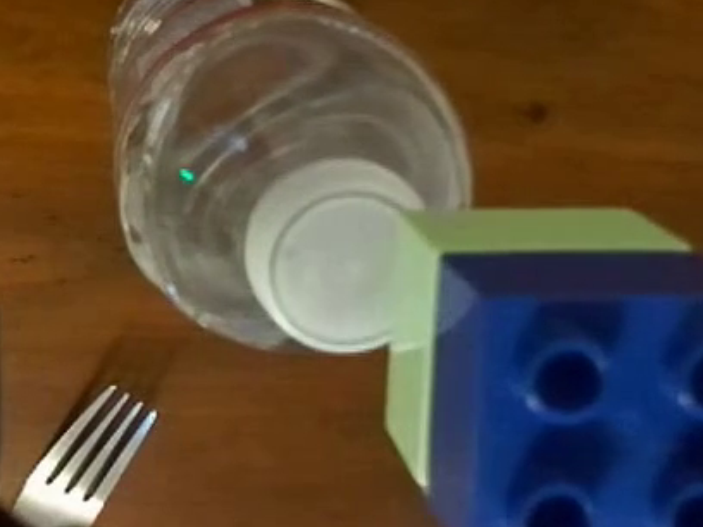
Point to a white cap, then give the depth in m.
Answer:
(331,255), 0.189 m

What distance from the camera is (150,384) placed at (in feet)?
1.321

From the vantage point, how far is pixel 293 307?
19.0 cm

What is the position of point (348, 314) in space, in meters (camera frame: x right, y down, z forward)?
(-0.001, 0.008, 0.193)

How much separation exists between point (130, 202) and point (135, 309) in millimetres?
169

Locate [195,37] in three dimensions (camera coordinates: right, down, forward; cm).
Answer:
(-2.8, -4.1, 22.8)

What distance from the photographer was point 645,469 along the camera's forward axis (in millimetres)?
144

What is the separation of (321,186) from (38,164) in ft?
0.666

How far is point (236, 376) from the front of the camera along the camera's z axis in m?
0.408

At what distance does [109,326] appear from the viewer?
0.393 metres

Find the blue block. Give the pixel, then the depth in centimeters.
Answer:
(605, 414), 14.1 centimeters

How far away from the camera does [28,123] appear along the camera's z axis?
1.197ft

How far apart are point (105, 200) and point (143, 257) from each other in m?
0.158

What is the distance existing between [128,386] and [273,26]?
0.208m

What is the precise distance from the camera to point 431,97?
0.218 meters

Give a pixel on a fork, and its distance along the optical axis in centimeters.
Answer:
(88, 458), 40.6 centimeters

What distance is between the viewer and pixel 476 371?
13.9 cm
